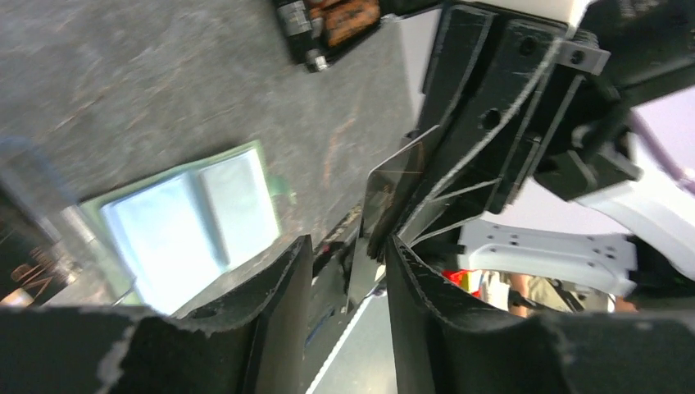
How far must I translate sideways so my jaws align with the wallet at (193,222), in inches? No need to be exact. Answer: 5 inches left.
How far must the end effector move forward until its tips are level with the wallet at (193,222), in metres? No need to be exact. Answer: Around 0.09 metres.
